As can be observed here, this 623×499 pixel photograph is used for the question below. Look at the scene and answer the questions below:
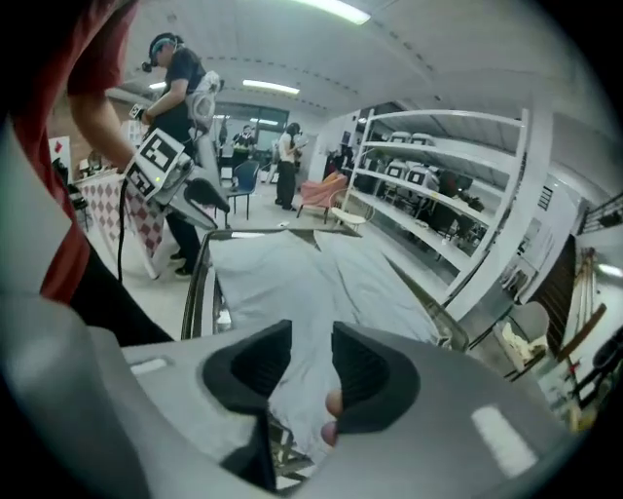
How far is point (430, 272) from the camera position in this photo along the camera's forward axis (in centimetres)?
156.1

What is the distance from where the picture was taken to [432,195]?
3.652 ft

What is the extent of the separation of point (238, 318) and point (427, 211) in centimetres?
231.5

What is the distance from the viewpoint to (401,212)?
1.867 meters

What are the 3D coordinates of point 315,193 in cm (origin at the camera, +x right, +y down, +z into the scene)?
(2.1, -91.3, 234.6)

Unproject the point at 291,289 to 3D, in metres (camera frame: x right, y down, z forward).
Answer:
(-0.053, 0.096, 0.325)

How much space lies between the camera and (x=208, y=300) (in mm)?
244

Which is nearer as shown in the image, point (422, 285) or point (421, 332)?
point (421, 332)

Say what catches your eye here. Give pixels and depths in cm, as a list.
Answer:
- cloth (292,272): 37.4 cm

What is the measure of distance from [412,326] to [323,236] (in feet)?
1.395

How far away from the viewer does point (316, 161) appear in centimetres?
452.4

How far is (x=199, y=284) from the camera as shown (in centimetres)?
26.4

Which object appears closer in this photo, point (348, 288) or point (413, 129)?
point (348, 288)

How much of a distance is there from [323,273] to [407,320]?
0.810 ft

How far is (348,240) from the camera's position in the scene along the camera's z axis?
0.604 meters

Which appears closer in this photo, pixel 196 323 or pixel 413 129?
pixel 196 323

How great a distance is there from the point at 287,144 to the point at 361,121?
4273 mm

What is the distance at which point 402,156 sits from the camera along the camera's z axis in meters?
1.740
